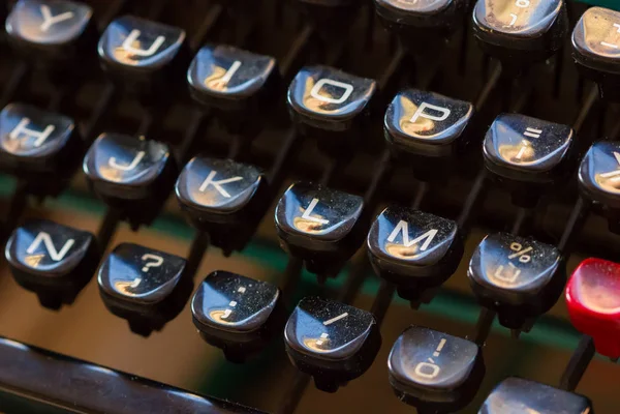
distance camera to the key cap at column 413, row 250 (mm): 256
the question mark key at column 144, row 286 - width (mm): 16
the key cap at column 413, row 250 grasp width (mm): 16
